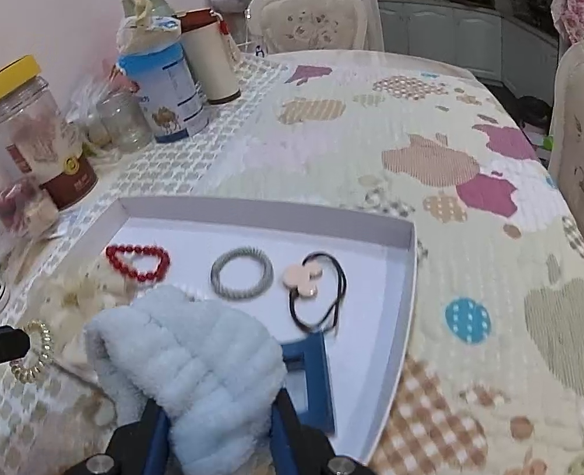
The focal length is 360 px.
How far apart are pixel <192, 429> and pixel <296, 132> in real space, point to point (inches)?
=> about 18.7 inches
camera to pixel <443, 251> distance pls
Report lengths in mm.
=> about 312 millimetres
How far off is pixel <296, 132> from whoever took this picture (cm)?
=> about 51.5 centimetres
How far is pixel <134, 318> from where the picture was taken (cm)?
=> about 10.7 centimetres
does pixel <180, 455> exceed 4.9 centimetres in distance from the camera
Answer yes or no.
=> yes
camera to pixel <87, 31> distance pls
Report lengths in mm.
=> about 639 millimetres
